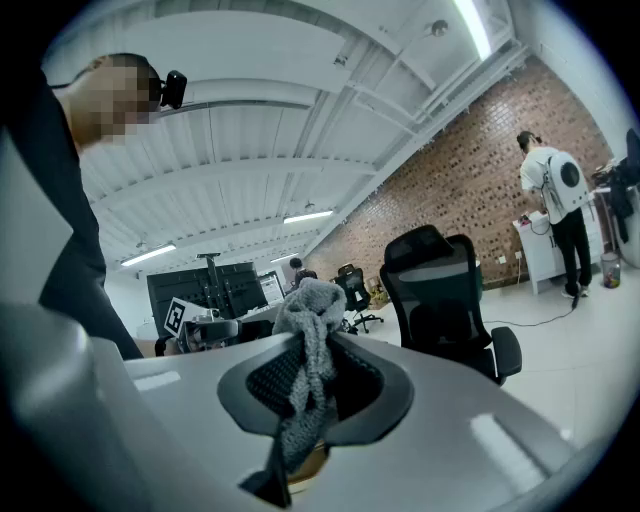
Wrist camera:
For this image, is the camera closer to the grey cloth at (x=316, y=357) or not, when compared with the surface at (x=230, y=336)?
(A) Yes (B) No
A
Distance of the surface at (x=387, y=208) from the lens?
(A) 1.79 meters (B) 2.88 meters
B
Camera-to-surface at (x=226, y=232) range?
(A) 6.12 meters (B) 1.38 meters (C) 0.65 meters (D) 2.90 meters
D
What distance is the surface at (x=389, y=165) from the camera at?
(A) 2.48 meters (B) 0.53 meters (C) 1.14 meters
A
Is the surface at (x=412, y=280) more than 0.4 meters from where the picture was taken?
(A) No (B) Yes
B
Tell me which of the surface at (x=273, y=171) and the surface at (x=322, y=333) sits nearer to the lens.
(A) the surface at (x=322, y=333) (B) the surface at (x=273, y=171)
A
